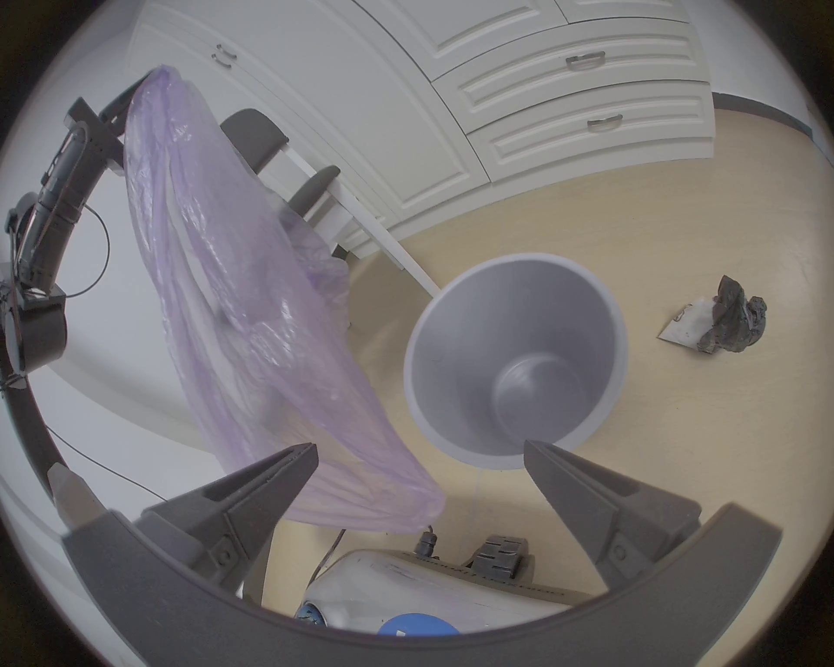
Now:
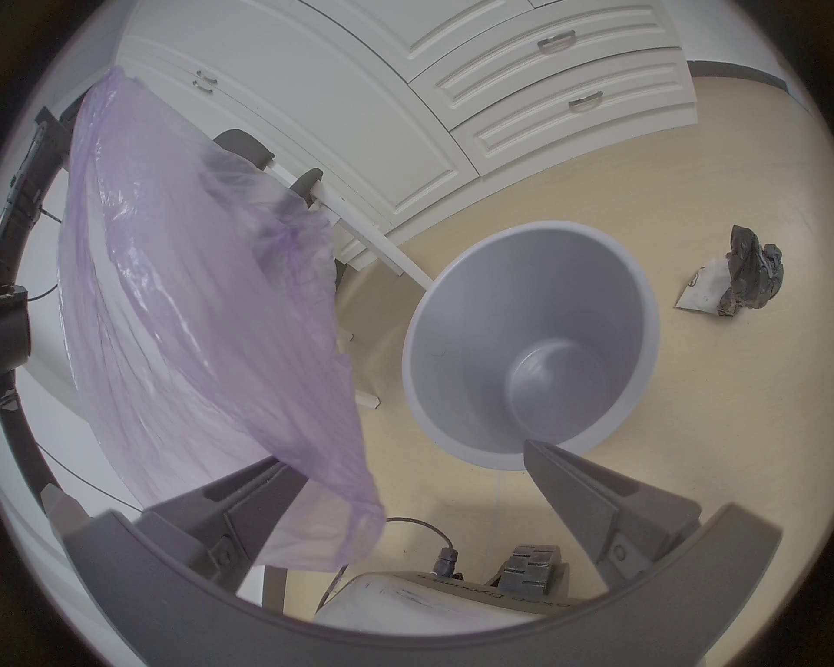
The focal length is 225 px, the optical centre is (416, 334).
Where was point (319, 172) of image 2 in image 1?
[337, 170]
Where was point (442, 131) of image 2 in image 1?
[459, 133]
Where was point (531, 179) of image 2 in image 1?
[540, 191]
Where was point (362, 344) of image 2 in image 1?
[359, 334]
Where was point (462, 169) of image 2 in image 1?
[474, 173]
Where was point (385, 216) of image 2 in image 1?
[392, 209]
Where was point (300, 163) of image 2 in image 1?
[314, 148]
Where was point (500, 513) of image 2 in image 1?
[477, 504]
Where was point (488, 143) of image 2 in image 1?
[502, 151]
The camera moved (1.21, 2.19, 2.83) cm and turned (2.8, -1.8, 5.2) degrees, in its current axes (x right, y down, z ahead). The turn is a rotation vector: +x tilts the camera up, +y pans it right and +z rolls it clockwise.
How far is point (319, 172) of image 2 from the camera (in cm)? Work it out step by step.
Same point in image 1: (337, 170)
Lens distortion: too large to triangulate
Depth by eye: about 29.6 cm
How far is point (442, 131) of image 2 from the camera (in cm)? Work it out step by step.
Same point in image 1: (459, 133)
Lens distortion: too large to triangulate
Depth by eye: about 52.1 cm
